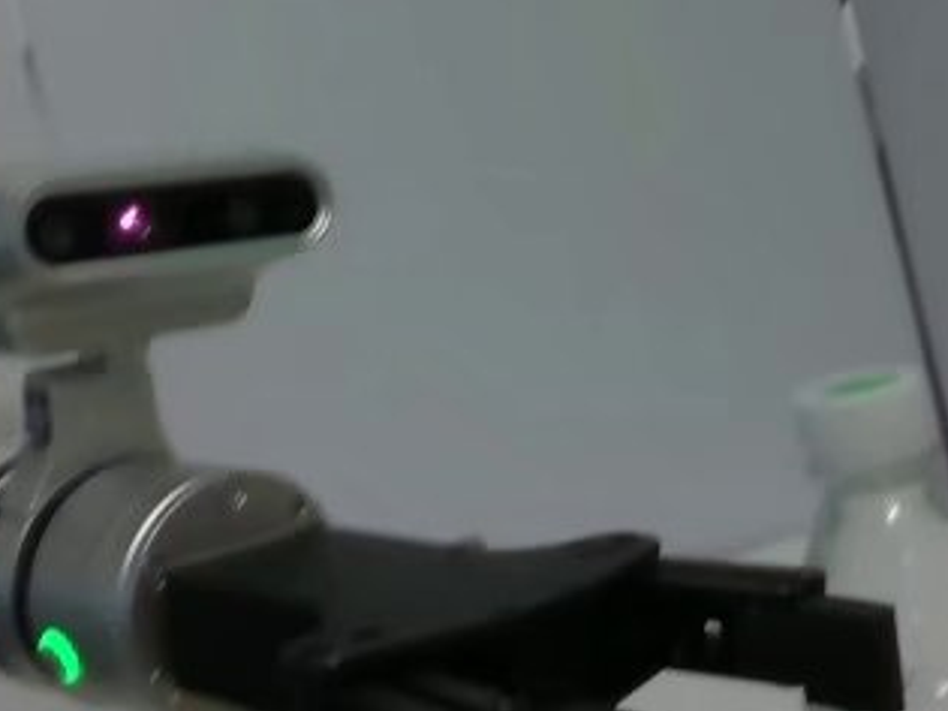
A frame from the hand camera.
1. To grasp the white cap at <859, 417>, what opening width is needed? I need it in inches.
About 1.2 inches.
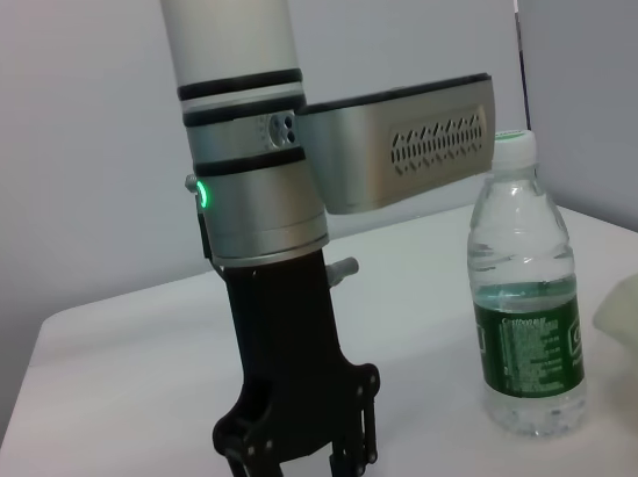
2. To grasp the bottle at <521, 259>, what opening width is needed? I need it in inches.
About 2.3 inches.
